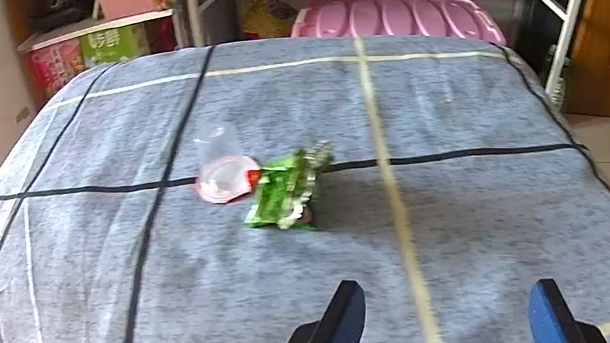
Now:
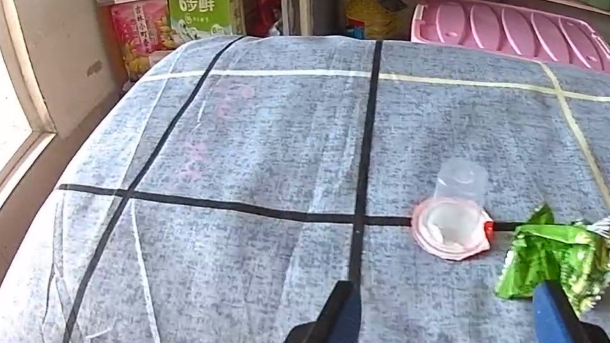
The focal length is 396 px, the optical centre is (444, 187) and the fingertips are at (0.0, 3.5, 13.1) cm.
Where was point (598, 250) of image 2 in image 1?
[301, 171]
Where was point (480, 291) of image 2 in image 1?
[234, 224]
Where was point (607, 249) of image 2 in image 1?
[311, 169]
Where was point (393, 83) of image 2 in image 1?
[215, 78]
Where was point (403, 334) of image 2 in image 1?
[173, 260]
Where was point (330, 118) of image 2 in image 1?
[161, 114]
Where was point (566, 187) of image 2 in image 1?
[337, 135]
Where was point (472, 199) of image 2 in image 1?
[248, 156]
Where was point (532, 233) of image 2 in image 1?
[266, 169]
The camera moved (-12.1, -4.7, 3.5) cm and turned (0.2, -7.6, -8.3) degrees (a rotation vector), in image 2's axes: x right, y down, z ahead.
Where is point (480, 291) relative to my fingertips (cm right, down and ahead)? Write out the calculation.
In image 1: (234, 224)
Lens distortion: too large to triangulate
Depth by eye ≈ 20.1 cm
Right of the camera = (x - centre x) · depth / focal length = (480 - 444) · 20.1 / 396 = 1.8 cm
Down from the camera = (y - centre y) · depth / focal length = (291 - 187) · 20.1 / 396 = 5.3 cm
Offset = (right, down, depth) - fingertips = (1.8, 5.3, 20.1) - (0.0, 3.5, 13.1) = (1.8, 1.8, 7.0) cm
Between the fingers? no
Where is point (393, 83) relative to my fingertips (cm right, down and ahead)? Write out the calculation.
In image 1: (215, 78)
Lens distortion: too large to triangulate
Depth by eye ≈ 32.9 cm
Right of the camera ≈ -4.4 cm
Down from the camera ≈ -8.9 cm
Offset = (right, down, depth) - fingertips = (-4.4, -8.9, 32.9) - (0.0, 3.5, 13.1) = (-4.4, -12.4, 19.8) cm
Between the fingers? no
